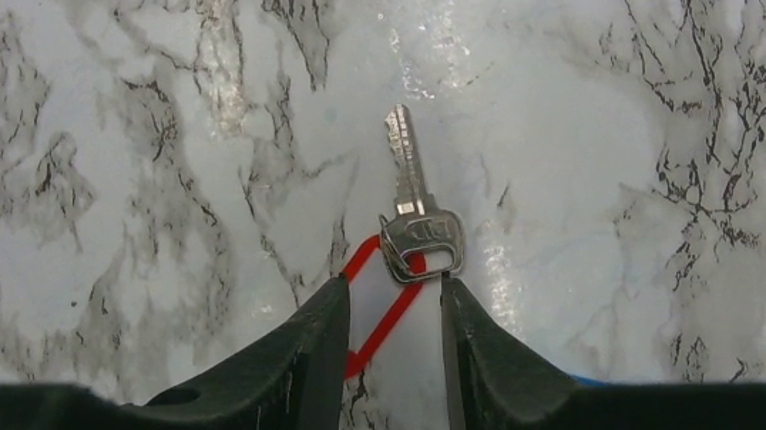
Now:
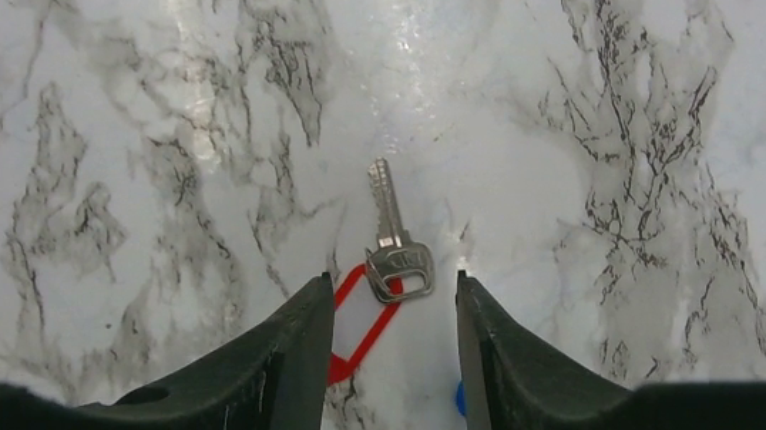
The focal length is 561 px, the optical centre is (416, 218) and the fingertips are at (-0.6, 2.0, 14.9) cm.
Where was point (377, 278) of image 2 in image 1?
[393, 252]
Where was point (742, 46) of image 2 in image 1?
out of view
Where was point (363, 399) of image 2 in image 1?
[375, 400]
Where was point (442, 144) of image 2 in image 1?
[477, 88]
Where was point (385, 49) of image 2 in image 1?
out of view
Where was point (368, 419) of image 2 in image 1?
[380, 424]
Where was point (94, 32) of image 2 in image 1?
out of view
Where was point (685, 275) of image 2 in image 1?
out of view
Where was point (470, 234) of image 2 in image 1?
[510, 200]
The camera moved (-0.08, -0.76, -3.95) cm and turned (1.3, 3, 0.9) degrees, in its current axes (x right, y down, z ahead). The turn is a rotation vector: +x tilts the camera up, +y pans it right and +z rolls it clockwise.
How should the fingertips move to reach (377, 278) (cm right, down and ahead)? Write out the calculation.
Same point in image 1: (393, 252)
Lens distortion: small
With the camera's turn undone = (393, 252) rotated by (-1.3, -3, -0.9) degrees = (364, 266)
Parallax in x = 364 - 377 = -13 px
Pixels from centre = 364 - 416 = -52 px
Depth = (focal length * move right - pixels from centre * move ahead) / parallax = (561 * (-0.08) - (-52) * (-3.95)) / (-13) = (-44.88 - 205.4) / (-13) = -250.28 / (-13) = 19.3 cm
Right of the camera = (x - centre x) * depth / focal length = (377 - 416) * 19.3 / 561 = -1.3 cm
Down from the camera = (y - centre y) * depth / focal length = (278 - 218) * 19.3 / 561 = 2.1 cm
Offset = (right, down, depth) - fingertips = (-1.3, 2.1, 19.3) - (-0.6, 2.0, 14.9) = (-0.7, 0.1, 4.4) cm
Is that point where the fingertips would close? no
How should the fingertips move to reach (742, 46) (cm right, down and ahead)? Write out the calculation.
Same point in image 1: out of view, so can't triangulate
Estimated depth: about 21.4 cm
Right of the camera: about 12.6 cm
Down from the camera: about -6.6 cm
Offset = (right, down, depth) - fingertips = (12.6, -6.6, 21.4) - (-0.6, 2.0, 14.9) = (13.2, -8.6, 6.5) cm
Is that point where the fingertips would close? no
